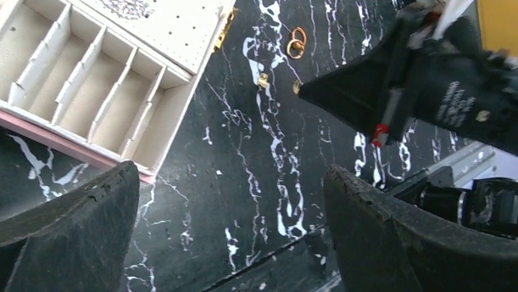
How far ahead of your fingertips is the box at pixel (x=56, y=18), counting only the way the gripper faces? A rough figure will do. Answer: About 3 inches
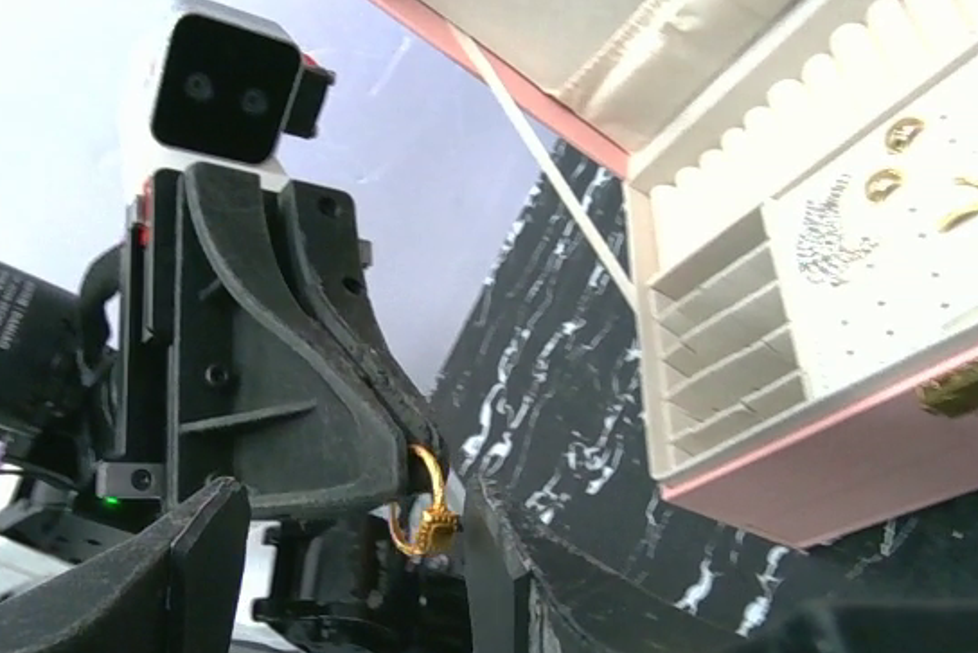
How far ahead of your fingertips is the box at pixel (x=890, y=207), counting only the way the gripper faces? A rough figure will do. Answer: About 5 inches
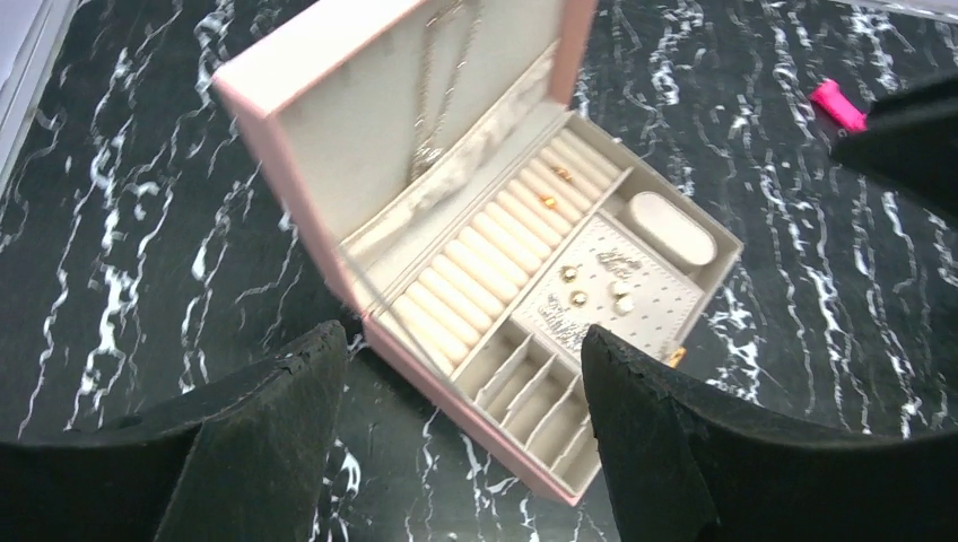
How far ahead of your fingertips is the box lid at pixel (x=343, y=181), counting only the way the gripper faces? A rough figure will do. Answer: About 4 inches
